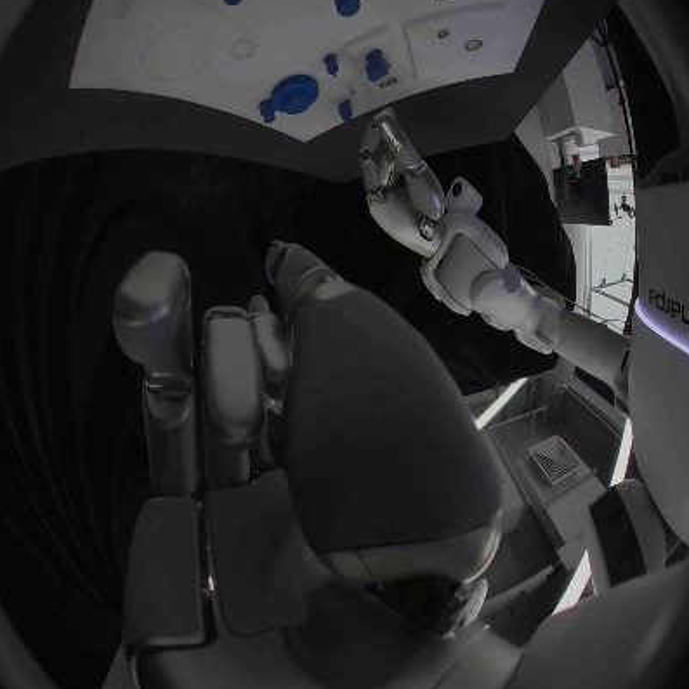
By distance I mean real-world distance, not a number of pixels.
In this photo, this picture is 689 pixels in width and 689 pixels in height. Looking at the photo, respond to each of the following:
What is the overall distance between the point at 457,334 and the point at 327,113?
1.129m

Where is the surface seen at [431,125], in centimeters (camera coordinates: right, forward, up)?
(20.9, 42.1, 39.6)

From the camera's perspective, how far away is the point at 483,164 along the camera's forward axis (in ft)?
3.277

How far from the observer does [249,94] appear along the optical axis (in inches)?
7.95

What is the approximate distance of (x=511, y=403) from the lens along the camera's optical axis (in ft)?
7.889

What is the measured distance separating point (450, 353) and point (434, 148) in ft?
2.876

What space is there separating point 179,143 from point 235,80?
0.142 metres

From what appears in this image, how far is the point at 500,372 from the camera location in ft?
4.153

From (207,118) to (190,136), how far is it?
1.74 inches

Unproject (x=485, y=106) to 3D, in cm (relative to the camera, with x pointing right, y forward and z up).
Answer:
(29.8, 32.7, 37.6)

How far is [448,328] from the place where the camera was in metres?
1.187

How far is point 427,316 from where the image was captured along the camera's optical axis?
45.39 inches

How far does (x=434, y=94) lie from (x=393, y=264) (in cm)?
74.5

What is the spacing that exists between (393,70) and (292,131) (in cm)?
19.9

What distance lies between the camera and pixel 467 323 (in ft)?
3.873

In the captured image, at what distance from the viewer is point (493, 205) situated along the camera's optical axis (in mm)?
1063

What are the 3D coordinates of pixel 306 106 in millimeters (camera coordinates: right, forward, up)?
(-46, 240, 252)

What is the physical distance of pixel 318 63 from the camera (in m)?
0.186

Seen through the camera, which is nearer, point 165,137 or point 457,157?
point 165,137
